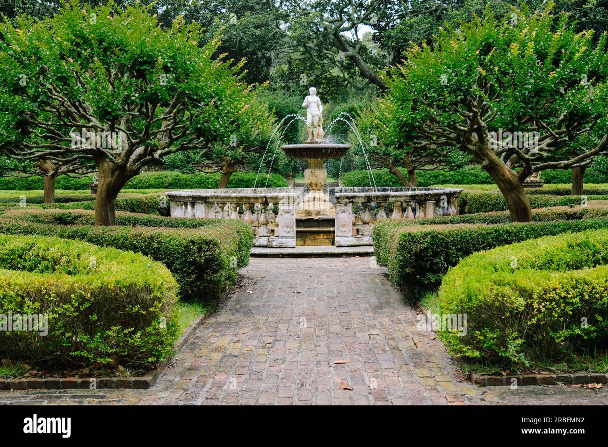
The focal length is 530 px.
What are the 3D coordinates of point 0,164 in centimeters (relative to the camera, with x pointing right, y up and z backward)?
(-824, 161, -1429)

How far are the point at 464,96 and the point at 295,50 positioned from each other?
2763 centimetres

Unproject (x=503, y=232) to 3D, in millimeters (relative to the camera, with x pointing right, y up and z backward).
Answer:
(3118, -135, -8211)

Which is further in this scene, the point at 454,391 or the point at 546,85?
the point at 546,85

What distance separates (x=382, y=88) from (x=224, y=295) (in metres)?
28.9

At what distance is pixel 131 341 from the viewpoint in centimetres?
481

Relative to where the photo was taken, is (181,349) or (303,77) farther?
(303,77)

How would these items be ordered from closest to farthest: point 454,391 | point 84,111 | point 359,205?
point 454,391 < point 84,111 < point 359,205

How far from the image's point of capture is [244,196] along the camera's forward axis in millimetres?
13281

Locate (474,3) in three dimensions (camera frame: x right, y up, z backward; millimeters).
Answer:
(8945, 11571, -27625)

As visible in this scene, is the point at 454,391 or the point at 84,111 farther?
the point at 84,111

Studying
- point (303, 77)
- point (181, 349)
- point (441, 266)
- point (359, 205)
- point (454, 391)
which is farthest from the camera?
point (303, 77)

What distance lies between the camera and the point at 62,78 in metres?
8.70

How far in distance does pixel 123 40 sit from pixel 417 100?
5.30 meters

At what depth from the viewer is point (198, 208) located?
13977mm

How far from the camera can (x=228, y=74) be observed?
1281 centimetres

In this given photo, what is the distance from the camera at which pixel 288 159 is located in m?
31.7

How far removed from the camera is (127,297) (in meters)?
4.87

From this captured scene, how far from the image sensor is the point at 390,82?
491 inches

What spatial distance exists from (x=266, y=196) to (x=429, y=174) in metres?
18.5

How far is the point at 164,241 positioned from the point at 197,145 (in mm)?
3834

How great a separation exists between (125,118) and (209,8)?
91.9ft

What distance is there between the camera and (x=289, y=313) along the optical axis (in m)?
7.32
